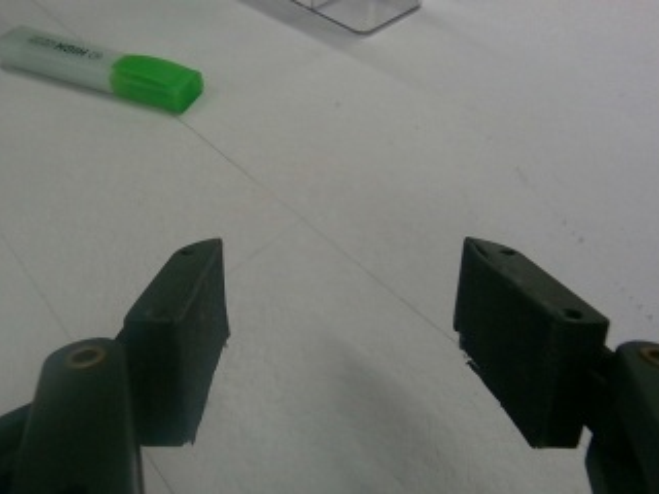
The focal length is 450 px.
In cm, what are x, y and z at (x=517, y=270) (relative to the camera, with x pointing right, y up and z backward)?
(3.5, -0.4, -8.5)

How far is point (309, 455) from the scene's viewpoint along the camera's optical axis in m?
0.130

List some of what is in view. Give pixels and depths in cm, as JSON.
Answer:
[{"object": "highlighter", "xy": [97, 68], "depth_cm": 21.7}]

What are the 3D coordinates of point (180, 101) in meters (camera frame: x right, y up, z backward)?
(-0.073, 0.071, -0.213)

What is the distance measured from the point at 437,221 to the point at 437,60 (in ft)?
0.382

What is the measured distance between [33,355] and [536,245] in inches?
7.33

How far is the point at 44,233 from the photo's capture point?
172mm

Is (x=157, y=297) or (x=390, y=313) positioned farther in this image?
(x=390, y=313)

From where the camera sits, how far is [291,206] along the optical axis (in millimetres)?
185

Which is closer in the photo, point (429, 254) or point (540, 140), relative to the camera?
point (429, 254)

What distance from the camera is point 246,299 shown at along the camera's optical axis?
159 mm

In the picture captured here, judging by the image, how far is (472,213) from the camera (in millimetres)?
187

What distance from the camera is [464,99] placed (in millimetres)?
231

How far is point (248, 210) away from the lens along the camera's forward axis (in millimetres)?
183

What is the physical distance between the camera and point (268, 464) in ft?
0.420

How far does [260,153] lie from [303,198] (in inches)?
1.34

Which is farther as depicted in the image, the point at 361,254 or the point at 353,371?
the point at 361,254

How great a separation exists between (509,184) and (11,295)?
0.665 feet
